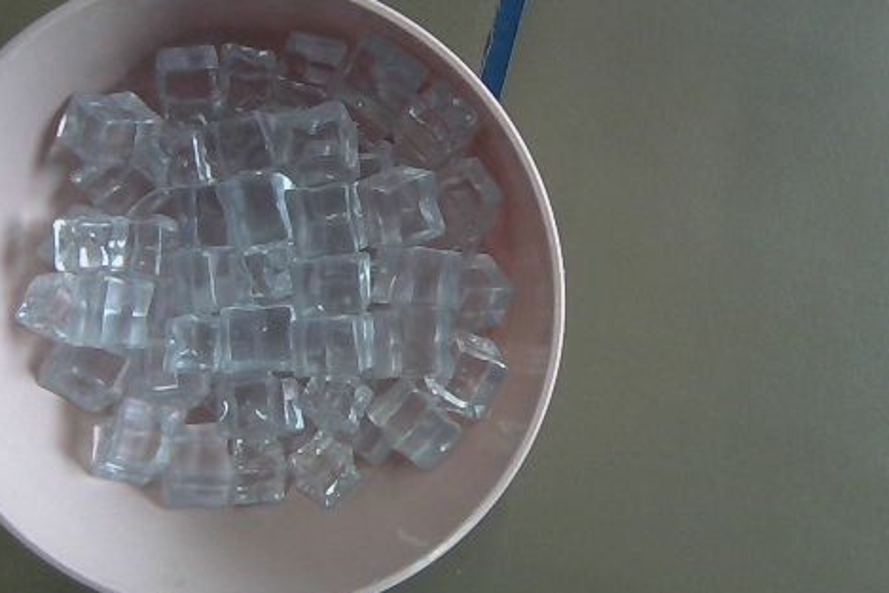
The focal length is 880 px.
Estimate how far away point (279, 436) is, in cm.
32.5
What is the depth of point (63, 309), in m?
0.305
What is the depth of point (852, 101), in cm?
35.6
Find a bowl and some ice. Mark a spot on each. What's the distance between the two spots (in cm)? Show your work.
Bowl: pixel (290, 559), depth: about 30.5 cm
Ice: pixel (80, 374), depth: about 30.9 cm
Gap across the image: about 9.9 cm
Depth gap = 30.9 - 30.5 = 0.4 cm
Total distance = sqrt(gap across the image^2 + depth gap^2) = sqrt(9.9^2 + 0.4^2) = 9.9 cm
